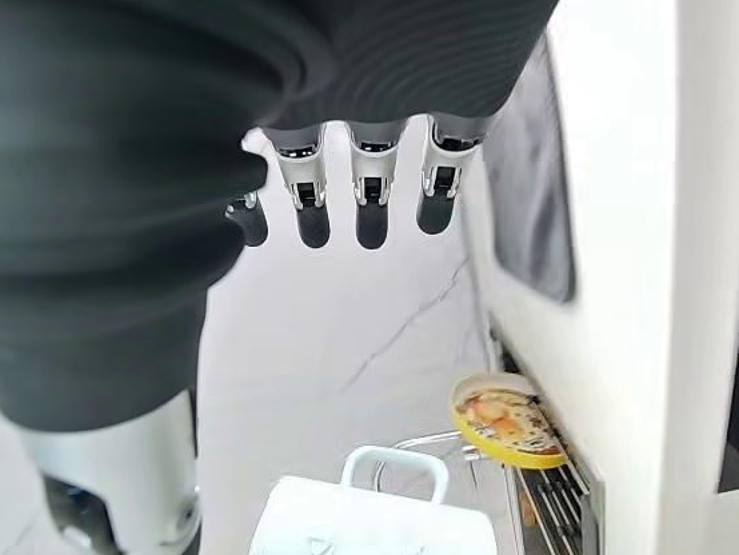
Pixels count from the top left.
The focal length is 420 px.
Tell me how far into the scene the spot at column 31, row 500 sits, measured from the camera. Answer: 794 mm.
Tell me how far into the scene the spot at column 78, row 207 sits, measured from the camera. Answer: 46 mm.
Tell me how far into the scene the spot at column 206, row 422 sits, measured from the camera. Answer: 910 mm.
